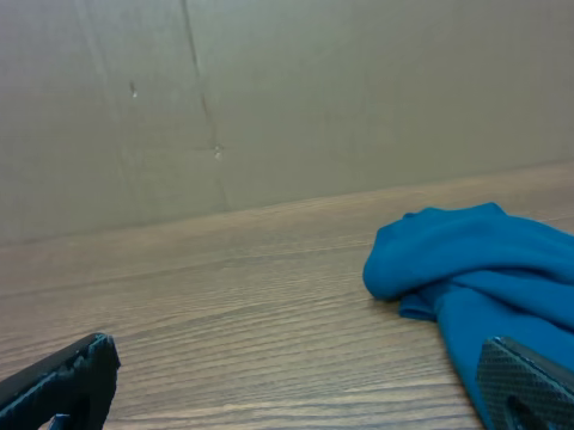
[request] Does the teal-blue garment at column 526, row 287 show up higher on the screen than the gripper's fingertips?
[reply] Yes.
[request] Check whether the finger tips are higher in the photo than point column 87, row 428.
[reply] Yes.
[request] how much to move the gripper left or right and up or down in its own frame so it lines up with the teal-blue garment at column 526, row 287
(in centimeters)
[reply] 16.4 centimeters to the right / 9.1 centimeters down.
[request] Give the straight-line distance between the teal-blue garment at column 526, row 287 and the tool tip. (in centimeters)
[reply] 24.6 centimeters.
